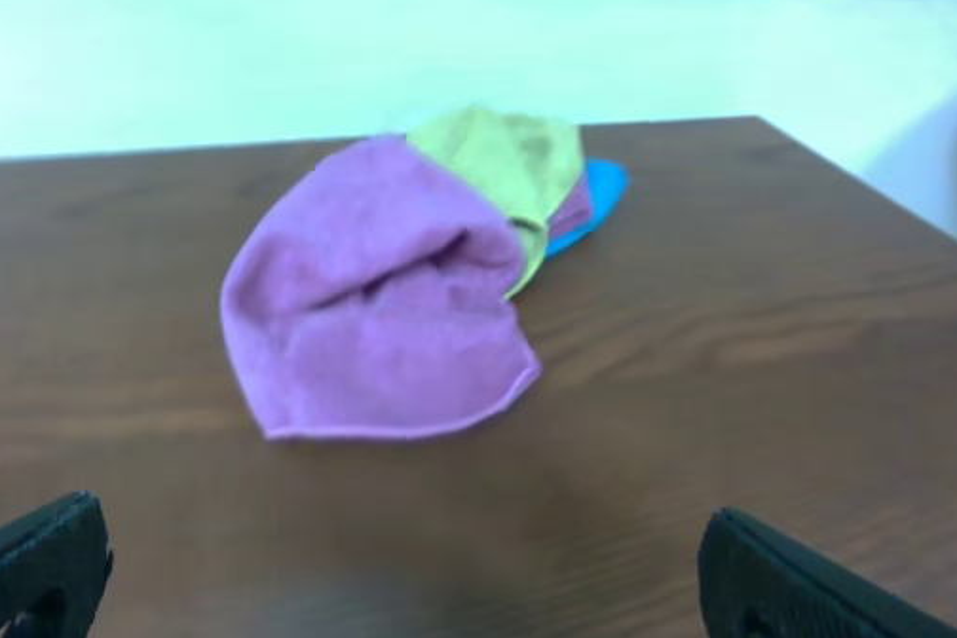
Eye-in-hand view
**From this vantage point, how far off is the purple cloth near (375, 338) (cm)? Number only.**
32.4

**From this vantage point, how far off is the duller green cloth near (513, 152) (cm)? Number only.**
42.0

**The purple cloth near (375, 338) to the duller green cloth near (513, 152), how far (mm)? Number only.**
182

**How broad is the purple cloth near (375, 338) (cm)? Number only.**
17.4

